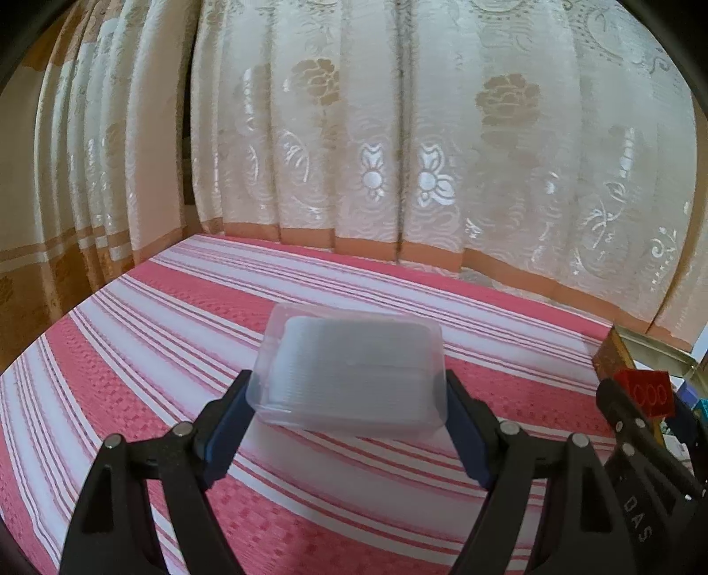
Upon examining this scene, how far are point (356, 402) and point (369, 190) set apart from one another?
0.303m

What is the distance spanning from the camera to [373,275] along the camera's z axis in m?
0.354

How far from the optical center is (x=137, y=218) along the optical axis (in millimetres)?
328

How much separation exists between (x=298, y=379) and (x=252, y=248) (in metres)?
0.358

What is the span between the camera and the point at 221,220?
17.83 inches

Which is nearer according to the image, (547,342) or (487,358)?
(487,358)

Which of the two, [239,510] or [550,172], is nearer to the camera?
[239,510]

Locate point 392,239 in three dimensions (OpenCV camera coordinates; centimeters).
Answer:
(6.4, -9.0, 36.9)

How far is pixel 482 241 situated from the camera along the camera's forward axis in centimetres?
34.5

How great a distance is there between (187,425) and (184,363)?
16.1 centimetres

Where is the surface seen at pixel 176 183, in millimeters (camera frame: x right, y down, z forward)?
(-315, -222, 396)

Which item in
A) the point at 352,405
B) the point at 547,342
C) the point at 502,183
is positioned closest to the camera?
the point at 352,405

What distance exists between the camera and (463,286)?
0.349 meters

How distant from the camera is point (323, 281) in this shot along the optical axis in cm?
33.4

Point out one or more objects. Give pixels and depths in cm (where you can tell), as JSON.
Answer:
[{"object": "red-and-white striped cloth", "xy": [221, 319], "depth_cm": 25.8}, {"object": "clear plastic box", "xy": [352, 372]}]

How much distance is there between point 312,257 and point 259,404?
1.044 feet

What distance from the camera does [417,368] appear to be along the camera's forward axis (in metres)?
0.106

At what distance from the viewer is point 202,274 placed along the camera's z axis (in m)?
0.338
